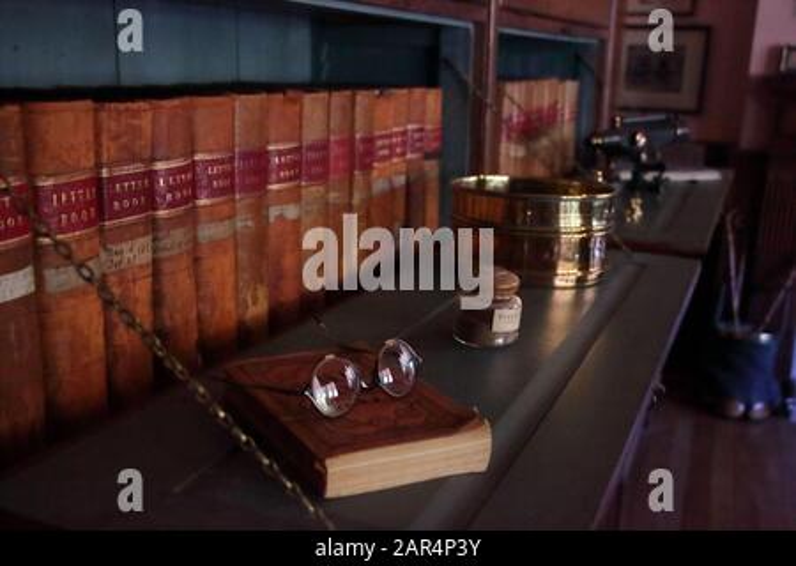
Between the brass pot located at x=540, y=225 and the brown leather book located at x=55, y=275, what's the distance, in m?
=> approximately 0.614 metres
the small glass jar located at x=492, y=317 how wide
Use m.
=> approximately 0.074 metres
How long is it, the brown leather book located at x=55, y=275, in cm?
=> approximately 29.0 centimetres
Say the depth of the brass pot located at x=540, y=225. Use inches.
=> approximately 62.2 inches
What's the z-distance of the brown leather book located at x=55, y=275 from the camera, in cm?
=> approximately 120.1 centimetres
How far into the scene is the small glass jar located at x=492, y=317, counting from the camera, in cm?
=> approximately 139.4 centimetres
